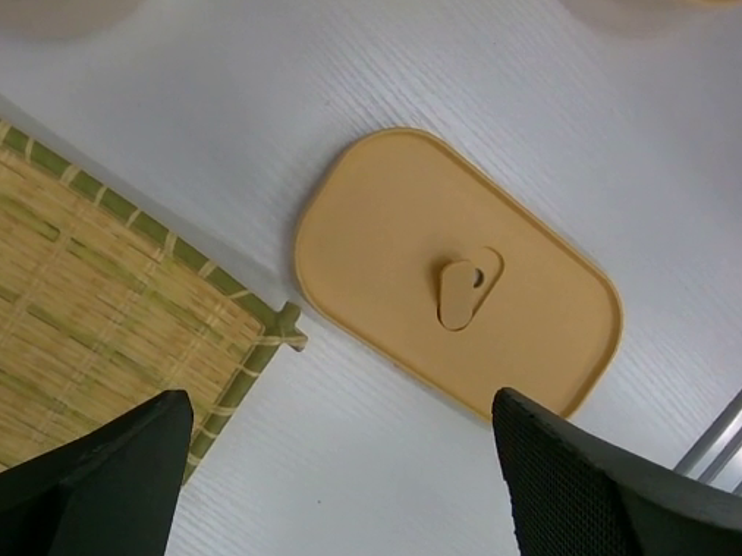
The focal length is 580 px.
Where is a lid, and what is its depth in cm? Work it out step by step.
Pixel: (421, 258)
Edges: (400, 365), (515, 202)
Span in the image = sqrt((515 - 400)**2 + (365 - 202)**2) = 199 px
Actual span ~ 10.1 cm
Distance from the camera = focal length * actual span / span in the image = 580 * 10.1 / 199 = 29.4 cm
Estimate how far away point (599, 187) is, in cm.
30.6
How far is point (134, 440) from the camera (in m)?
0.113
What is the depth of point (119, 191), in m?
0.256
